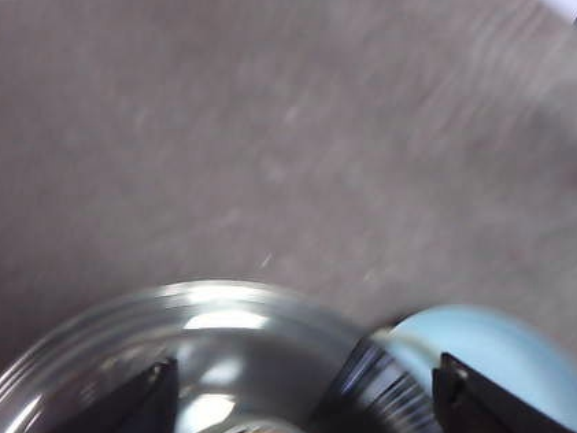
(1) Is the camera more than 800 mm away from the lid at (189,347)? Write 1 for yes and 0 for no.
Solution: 0
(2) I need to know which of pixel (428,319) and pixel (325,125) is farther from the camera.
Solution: I'd go with pixel (325,125).
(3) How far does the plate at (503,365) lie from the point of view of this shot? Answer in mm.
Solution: The plate at (503,365) sits about 503 mm away.
